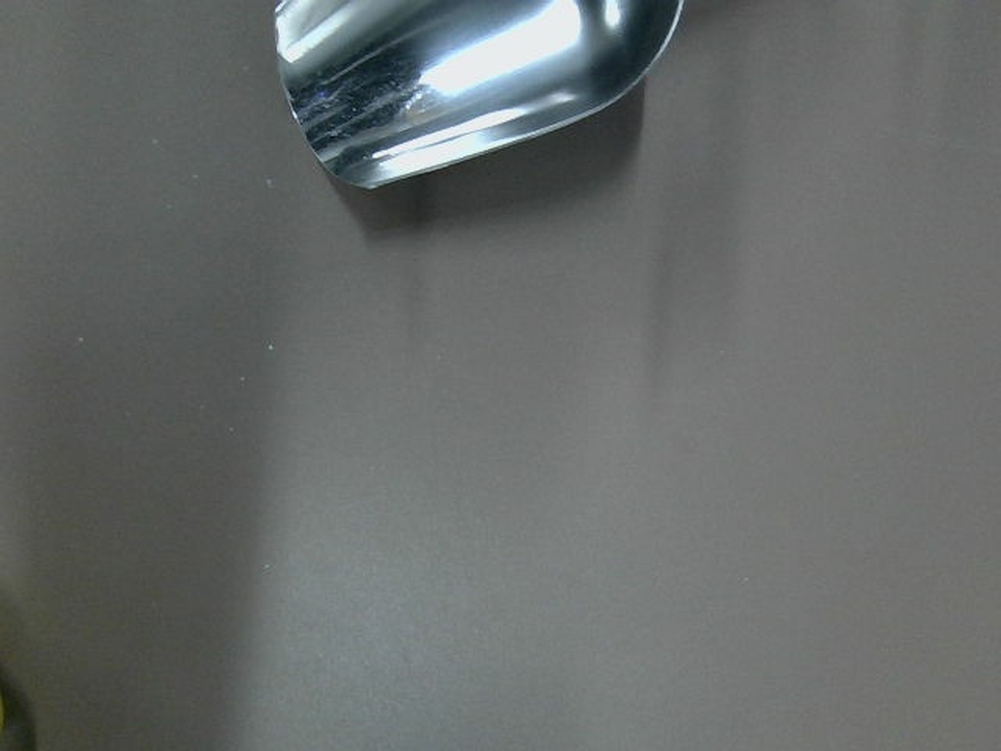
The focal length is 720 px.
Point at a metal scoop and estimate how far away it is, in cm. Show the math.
Position in the image: (401, 86)
Edges: (288, 93), (623, 93)
Size in the image = 623 - 288 = 335 px
Physical size ≈ 12.3 cm
Depth = focal length * physical size / size in the image = 720 * 12.3 / 335 = 26.4 cm
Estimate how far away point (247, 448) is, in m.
0.286
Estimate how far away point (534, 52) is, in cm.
26.2
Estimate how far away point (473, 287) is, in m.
0.290
